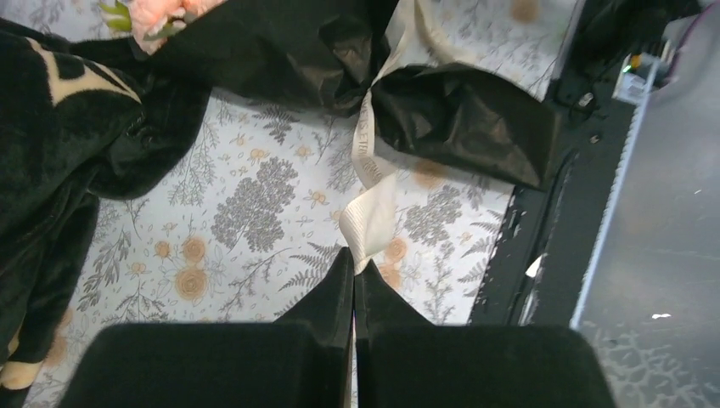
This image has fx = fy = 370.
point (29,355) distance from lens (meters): 0.413
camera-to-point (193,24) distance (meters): 0.364
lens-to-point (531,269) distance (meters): 0.454
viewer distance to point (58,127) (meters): 0.357
